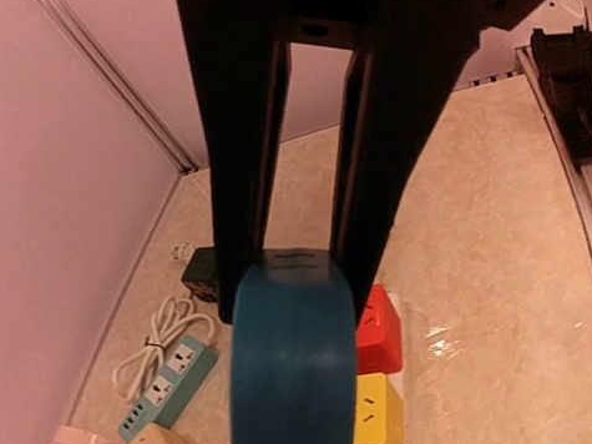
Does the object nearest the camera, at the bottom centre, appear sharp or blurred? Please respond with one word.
Blurred
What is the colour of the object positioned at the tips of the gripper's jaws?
The object at the tips of the gripper's jaws is blue.
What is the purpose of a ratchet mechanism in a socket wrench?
It allows the handle to swing back without turning the fastener in the reverse direction.
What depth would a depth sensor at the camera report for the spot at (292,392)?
2.4 in.
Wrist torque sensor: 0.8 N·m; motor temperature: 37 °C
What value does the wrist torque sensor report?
0.8 N·m
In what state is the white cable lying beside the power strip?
Coiled and tied together
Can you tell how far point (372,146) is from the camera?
2.9 in.
